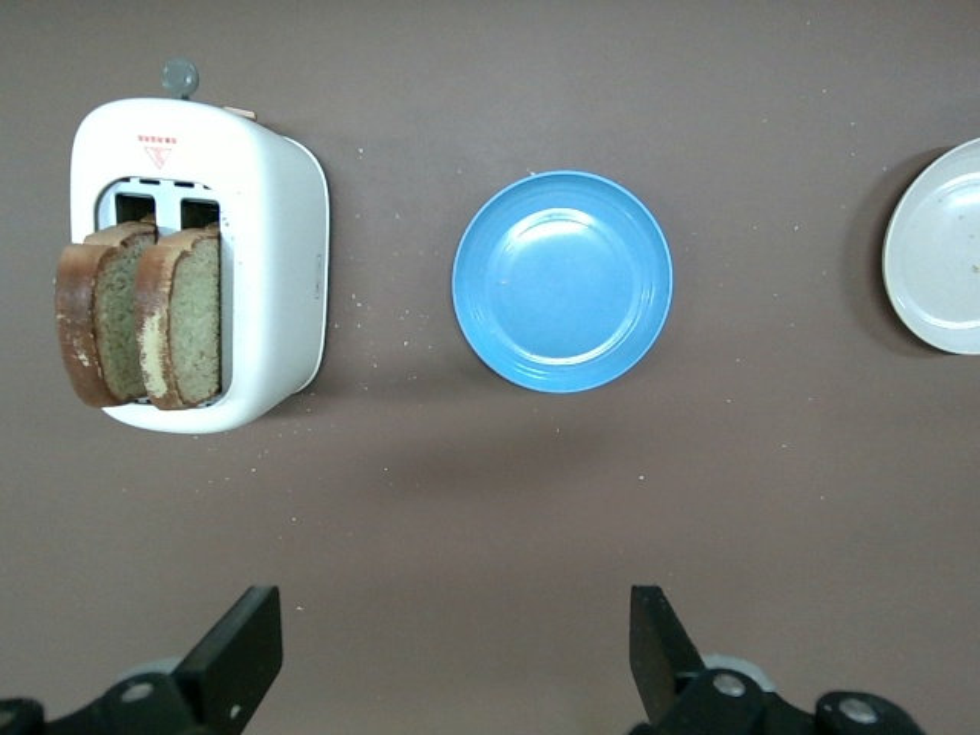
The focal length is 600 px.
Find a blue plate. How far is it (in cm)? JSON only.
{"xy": [562, 274], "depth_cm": 54.7}
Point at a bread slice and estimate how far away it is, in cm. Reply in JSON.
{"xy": [97, 268], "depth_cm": 32.6}
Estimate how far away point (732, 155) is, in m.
0.537
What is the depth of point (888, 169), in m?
0.541
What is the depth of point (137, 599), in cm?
61.0
